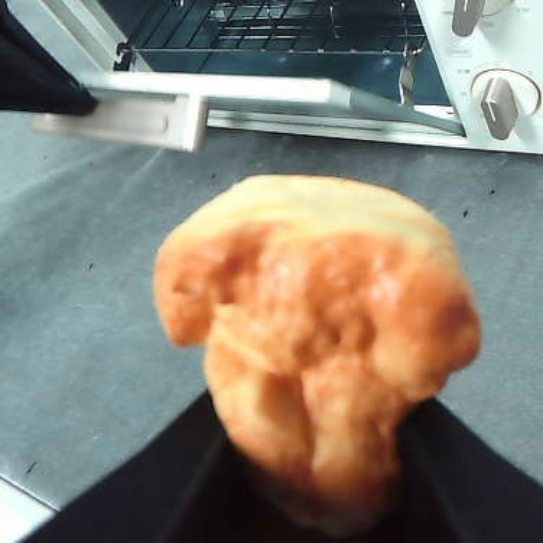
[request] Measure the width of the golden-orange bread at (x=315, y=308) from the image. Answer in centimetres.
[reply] 3.9 centimetres.
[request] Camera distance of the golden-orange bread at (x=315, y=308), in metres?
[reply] 0.083 metres.
